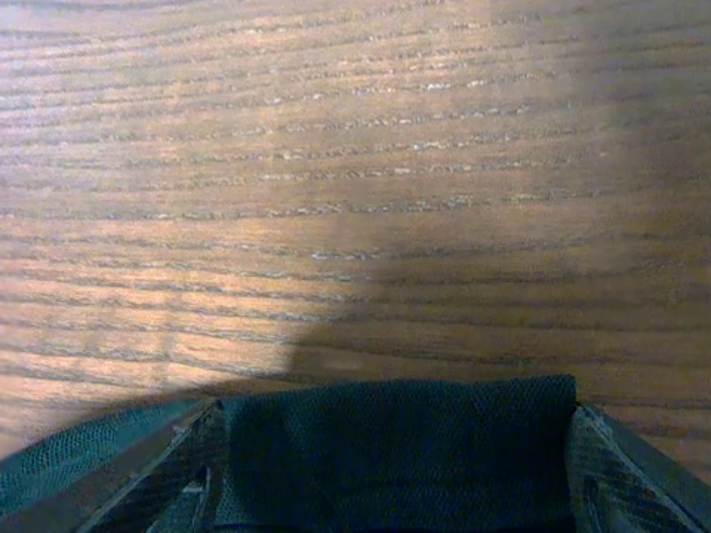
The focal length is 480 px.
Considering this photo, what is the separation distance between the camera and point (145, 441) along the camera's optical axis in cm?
8.1

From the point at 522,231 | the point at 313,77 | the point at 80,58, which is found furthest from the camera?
the point at 80,58

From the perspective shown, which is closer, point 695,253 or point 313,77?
point 695,253

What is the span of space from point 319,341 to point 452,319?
3.2cm

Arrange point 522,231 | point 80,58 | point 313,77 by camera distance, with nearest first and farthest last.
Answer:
point 522,231, point 313,77, point 80,58

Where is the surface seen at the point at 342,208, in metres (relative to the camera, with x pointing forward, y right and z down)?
(0.121, -0.003, -0.015)

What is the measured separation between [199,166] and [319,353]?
0.207 ft

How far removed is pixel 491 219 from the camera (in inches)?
4.32

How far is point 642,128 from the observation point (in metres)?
0.103

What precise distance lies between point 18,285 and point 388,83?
0.395 ft

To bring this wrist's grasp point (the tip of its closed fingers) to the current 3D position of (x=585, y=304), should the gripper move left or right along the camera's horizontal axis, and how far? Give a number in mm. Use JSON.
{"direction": "right", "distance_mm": 42}

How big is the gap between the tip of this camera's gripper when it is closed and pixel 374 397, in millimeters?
13

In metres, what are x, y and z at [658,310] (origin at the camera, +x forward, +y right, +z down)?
(0.095, 0.064, 0.009)

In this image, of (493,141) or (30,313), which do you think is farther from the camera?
(30,313)

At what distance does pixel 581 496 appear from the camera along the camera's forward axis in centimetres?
9.3

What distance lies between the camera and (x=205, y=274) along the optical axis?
0.424 ft

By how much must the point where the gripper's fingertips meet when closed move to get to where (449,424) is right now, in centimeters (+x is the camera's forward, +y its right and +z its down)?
(0.6, 1.2, -0.1)

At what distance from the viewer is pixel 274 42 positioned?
0.453ft

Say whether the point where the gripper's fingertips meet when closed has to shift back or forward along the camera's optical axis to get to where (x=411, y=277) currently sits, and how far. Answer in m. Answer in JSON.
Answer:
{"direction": "forward", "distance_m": 0.018}

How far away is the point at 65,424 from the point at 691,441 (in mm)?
148

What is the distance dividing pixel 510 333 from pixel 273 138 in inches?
3.14

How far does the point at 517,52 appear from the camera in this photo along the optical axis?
0.381 feet

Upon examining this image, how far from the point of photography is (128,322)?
5.24 inches

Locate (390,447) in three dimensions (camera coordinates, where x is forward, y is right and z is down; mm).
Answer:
(104, 8, 39)

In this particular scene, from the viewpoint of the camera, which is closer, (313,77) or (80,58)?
(313,77)

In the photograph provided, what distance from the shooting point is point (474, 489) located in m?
0.099

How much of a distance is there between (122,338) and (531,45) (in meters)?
0.130
